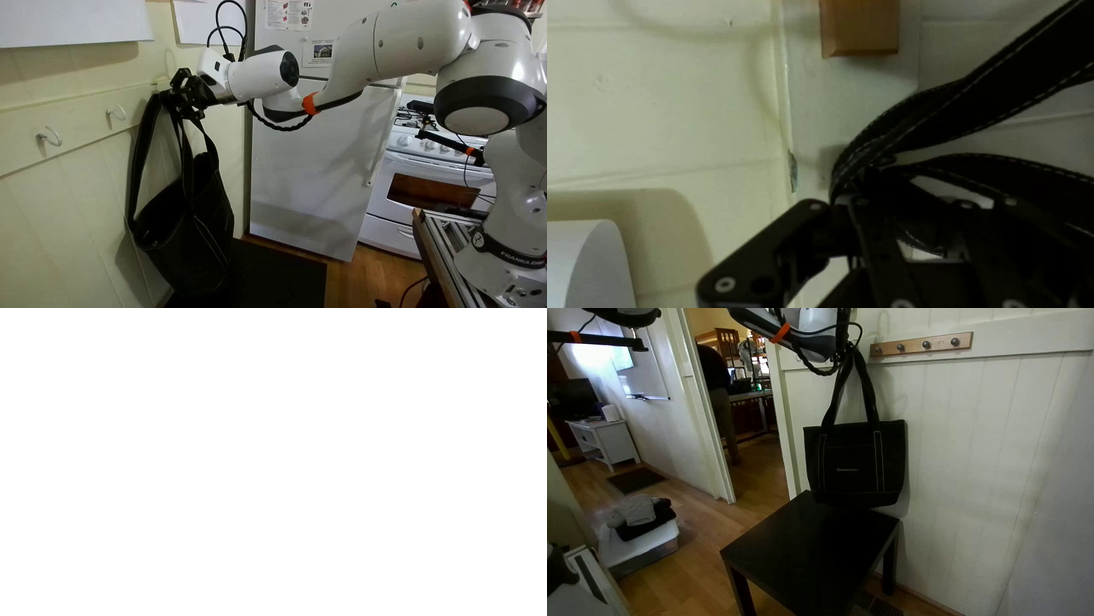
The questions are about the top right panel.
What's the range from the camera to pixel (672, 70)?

17.9 cm

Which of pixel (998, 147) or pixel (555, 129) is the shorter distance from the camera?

pixel (555, 129)

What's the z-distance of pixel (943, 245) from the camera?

9.5 cm

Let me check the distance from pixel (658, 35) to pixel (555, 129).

7.4 cm

